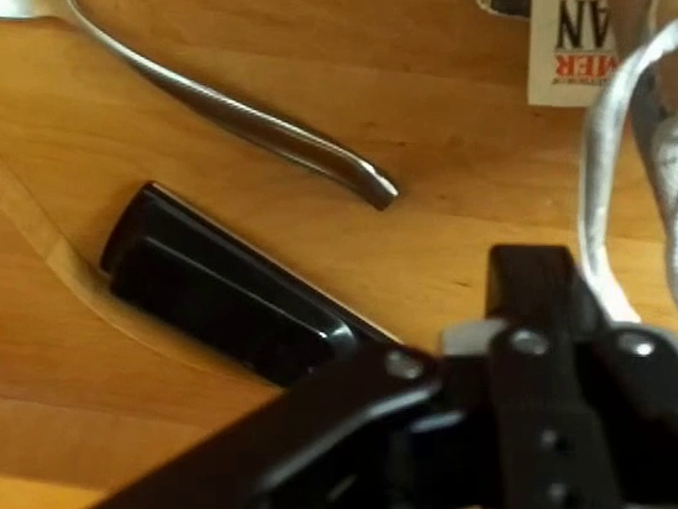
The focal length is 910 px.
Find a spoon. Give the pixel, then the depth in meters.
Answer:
(204,98), 0.342 meters

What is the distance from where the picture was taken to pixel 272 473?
0.10 metres

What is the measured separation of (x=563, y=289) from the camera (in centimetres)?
14.5

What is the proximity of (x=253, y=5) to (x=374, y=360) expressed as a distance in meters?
0.23

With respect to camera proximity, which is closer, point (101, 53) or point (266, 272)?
point (101, 53)

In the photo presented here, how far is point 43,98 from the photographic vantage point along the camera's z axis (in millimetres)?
363

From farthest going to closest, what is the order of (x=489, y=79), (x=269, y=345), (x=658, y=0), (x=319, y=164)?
(x=269, y=345) → (x=319, y=164) → (x=489, y=79) → (x=658, y=0)

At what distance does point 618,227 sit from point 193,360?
0.662 feet

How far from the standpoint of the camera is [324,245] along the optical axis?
388mm

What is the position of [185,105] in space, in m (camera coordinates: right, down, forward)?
(-0.059, -0.058, 0.349)

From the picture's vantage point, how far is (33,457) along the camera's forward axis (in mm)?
448

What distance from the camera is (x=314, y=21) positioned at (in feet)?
1.05

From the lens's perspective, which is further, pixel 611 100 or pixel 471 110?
pixel 471 110

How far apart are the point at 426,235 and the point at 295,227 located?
0.182 feet

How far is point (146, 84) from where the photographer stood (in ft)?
1.15

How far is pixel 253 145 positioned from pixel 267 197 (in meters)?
0.03

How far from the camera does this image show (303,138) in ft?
1.15

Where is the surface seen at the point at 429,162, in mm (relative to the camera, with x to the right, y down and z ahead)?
(35, -36, 352)

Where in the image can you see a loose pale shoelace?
(592, 183)
